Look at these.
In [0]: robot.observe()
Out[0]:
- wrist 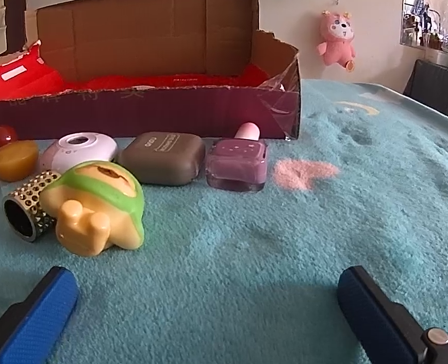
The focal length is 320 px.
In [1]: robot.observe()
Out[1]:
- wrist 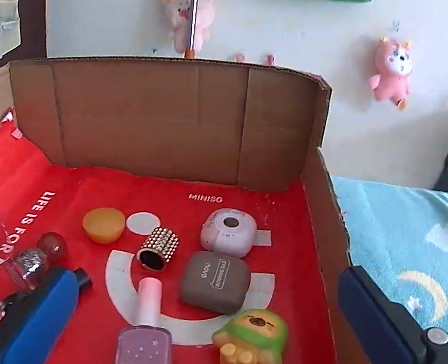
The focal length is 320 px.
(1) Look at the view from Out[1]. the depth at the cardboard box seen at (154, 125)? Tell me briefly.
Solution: Looks like 32.1cm.
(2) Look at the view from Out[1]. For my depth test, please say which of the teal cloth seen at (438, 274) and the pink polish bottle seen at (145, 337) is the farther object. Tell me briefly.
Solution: The teal cloth is further.
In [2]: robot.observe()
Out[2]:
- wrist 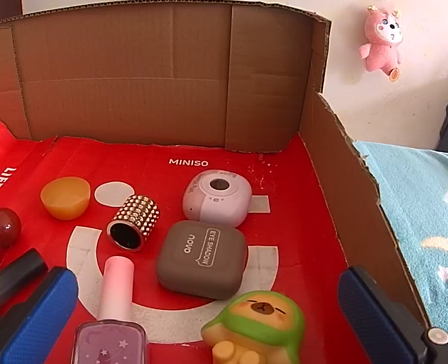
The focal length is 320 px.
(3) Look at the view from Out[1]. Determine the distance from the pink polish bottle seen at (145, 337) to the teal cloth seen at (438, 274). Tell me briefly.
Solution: Roughly 28.4cm in a straight line.
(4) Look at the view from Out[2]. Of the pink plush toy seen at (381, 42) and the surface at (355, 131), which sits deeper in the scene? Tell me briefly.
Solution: The surface at (355, 131) is the farther one.
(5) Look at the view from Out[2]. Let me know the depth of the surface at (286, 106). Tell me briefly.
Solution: About 27.2cm.
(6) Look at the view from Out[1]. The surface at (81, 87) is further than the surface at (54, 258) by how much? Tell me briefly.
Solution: It's 8.4cm farther away.
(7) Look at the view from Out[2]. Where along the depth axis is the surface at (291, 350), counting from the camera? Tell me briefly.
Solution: Roughly 11.4cm from the viewpoint.
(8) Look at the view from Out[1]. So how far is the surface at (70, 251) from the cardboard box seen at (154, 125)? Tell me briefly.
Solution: Roughly 15.4cm in a straight line.
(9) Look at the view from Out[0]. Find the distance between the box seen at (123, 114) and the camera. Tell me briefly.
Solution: Approximately 22.9cm.
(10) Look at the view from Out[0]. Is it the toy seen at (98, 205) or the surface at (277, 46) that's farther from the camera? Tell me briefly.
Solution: The surface at (277, 46) is farther.
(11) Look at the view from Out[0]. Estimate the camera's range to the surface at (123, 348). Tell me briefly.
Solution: Depth: 8.6cm.
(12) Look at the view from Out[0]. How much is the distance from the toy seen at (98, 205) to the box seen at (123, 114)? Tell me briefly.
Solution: Estimated: 13.4cm.
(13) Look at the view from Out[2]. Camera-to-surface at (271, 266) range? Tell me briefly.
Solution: Its depth is about 19.0cm.
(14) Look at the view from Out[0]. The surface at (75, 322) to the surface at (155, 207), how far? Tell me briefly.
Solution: They're about 7.8cm apart.
